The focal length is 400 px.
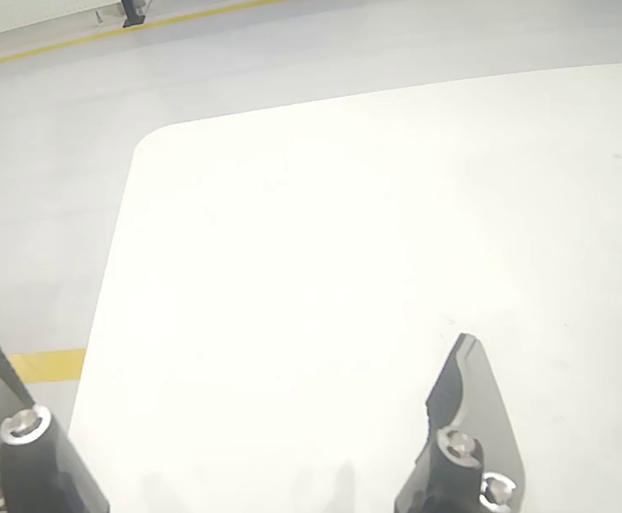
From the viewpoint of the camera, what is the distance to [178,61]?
2.353 m

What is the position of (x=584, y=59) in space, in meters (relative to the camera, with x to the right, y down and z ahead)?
(1.177, -0.847, 1.976)

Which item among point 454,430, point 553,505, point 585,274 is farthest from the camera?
point 585,274

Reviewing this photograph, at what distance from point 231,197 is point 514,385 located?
0.316m

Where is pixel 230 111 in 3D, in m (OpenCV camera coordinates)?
(-0.372, -0.668, 1.922)

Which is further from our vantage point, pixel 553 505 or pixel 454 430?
pixel 553 505

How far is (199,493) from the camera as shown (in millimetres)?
239

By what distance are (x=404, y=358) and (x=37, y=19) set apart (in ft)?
12.102

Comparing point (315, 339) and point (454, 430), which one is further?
point (315, 339)

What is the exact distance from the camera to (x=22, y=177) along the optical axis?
1.719 m

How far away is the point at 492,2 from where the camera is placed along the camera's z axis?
2436mm

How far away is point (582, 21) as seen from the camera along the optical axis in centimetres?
223.8

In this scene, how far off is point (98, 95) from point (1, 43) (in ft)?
5.035

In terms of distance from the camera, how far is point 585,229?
38.6cm

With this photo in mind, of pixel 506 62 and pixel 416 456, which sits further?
pixel 506 62

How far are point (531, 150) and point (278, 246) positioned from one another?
28.7cm

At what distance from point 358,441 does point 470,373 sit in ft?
0.602

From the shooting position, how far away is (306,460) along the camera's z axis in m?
0.255

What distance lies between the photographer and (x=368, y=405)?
280 mm

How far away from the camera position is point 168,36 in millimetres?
2615

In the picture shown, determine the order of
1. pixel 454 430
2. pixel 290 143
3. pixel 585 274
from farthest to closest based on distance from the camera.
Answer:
pixel 290 143 → pixel 585 274 → pixel 454 430

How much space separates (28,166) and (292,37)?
1.561m

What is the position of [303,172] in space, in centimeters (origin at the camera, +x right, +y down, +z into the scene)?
(-0.9, -9.2, 46.4)
